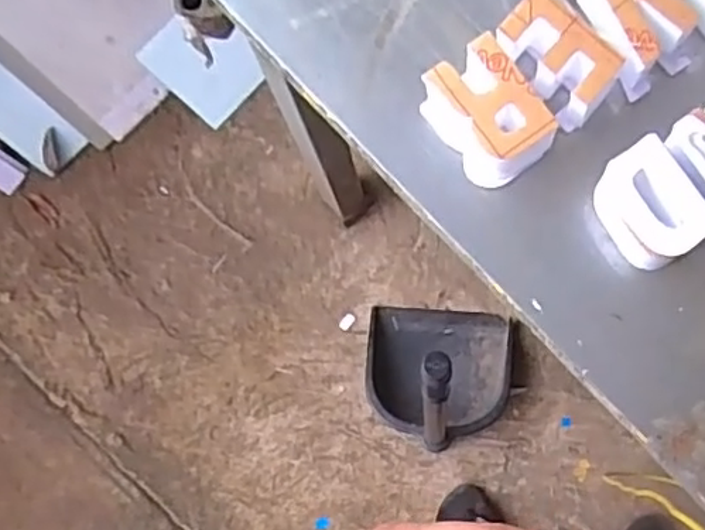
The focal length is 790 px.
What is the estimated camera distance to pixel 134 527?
4.516 ft

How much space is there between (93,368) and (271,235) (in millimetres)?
360

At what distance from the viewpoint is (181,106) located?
153.2cm

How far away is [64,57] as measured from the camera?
1.458 meters

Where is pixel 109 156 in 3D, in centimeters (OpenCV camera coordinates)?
(-38.2, -16.5, 151.1)

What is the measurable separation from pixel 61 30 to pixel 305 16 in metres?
0.906

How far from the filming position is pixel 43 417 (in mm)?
1415

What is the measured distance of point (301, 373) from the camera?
54.59 inches

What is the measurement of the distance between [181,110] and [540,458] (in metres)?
0.858

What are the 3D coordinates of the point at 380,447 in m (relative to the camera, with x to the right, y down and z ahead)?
(0.050, 0.310, 1.333)

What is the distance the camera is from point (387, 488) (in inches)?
51.74

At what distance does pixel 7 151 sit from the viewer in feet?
4.887

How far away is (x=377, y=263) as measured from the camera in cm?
137.4

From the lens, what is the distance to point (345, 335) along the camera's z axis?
137.5cm

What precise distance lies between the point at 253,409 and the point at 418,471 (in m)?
0.296

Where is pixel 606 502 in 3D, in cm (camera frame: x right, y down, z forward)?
(43.5, 41.0, 127.2)

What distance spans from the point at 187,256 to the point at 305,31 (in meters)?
0.859
